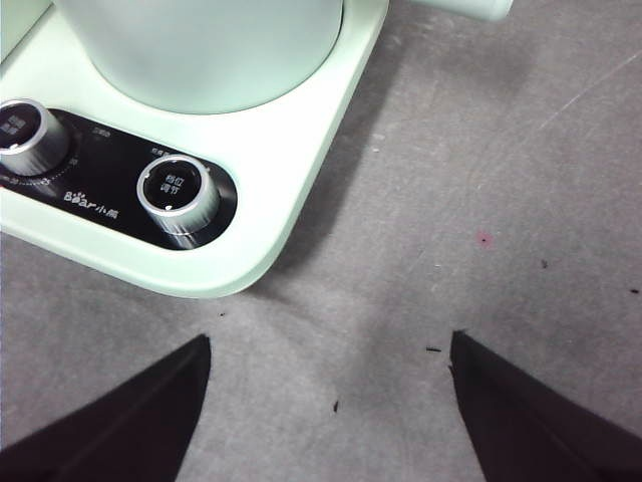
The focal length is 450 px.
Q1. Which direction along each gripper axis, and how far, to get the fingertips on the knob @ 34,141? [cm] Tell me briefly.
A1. 14 cm to the left, 4 cm up and 11 cm forward from the fingertips.

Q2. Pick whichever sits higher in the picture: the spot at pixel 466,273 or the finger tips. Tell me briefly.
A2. The spot at pixel 466,273 is higher in the picture.

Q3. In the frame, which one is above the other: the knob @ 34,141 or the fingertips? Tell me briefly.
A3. The knob @ 34,141 appears above the fingertips in the frame.

